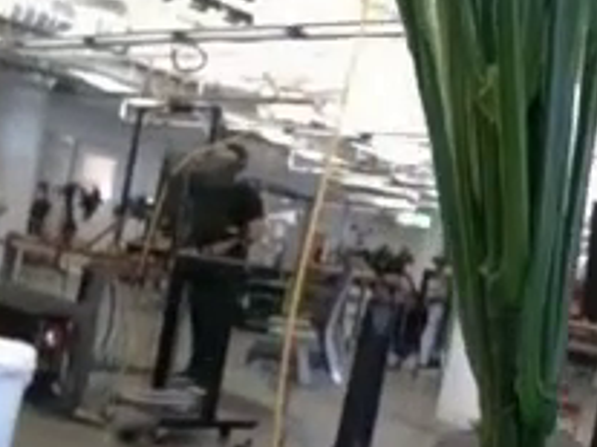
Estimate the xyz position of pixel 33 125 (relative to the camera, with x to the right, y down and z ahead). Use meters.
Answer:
(-1.397, -0.509, 5.297)

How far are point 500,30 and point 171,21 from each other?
536.4 cm

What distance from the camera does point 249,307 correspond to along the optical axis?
4.78m

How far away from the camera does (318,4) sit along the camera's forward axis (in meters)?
5.09

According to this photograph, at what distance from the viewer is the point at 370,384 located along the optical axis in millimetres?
3467

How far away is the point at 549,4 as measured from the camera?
8.4 centimetres

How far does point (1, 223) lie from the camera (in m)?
5.25

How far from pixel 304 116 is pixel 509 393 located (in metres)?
5.05

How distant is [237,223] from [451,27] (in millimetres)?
4745

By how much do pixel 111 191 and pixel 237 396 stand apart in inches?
52.07

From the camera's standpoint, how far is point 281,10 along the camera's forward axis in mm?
5155

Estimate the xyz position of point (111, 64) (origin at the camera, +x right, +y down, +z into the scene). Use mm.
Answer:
(-990, -843, 5335)

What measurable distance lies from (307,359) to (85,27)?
7.049 ft

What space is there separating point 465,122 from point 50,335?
4.84 m

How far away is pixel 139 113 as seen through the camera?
5.29m

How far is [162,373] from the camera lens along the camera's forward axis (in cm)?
477.7

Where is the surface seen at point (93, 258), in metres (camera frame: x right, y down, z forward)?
(-1.032, 0.190, 4.973)

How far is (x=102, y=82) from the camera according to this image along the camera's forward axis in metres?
5.33
